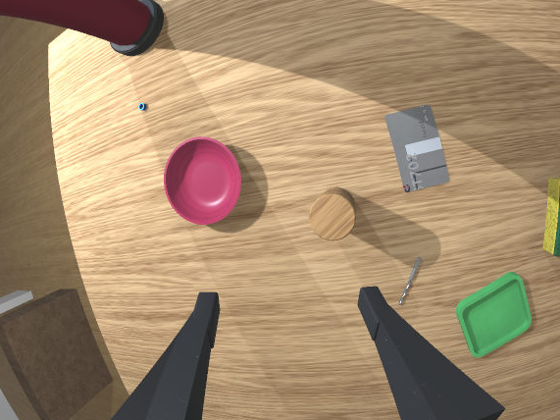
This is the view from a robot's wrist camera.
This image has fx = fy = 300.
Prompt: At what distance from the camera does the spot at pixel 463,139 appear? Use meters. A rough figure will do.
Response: approximately 0.28m

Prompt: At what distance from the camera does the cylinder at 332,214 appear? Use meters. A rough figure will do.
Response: approximately 0.26m

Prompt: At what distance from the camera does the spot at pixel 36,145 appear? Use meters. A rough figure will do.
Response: approximately 1.28m

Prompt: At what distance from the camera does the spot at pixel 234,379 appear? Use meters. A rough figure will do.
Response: approximately 0.40m

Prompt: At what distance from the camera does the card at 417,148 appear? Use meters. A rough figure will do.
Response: approximately 0.30m

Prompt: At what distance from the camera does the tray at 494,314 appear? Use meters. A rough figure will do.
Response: approximately 0.30m

